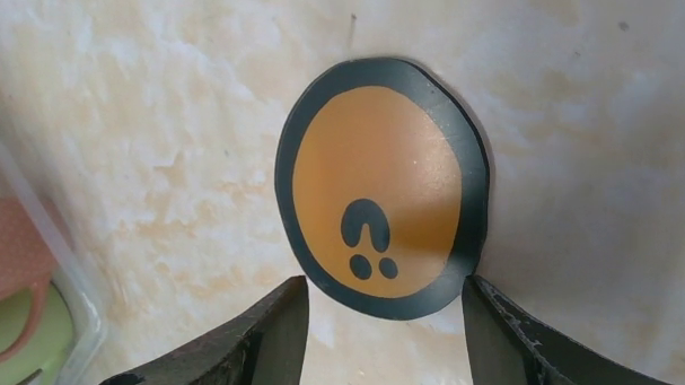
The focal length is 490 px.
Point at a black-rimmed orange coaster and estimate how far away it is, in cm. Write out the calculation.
Location: (380, 155)
Endpoints: (382, 58), (382, 317)
Apparent size = 317 - 58 = 259 px
Real size ≈ 8.7 cm
Distance from the camera = focal length × real size / apparent size = 490 × 8.7 / 259 = 16.5 cm
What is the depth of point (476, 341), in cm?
13.2
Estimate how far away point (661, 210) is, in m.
0.12
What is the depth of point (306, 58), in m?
0.16
